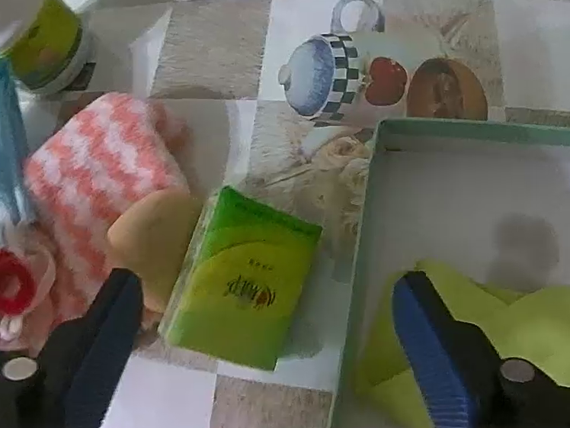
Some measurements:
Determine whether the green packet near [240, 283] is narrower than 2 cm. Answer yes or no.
No.

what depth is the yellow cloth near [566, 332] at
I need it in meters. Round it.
0.15 m.

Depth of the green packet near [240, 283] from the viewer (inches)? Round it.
7 in.

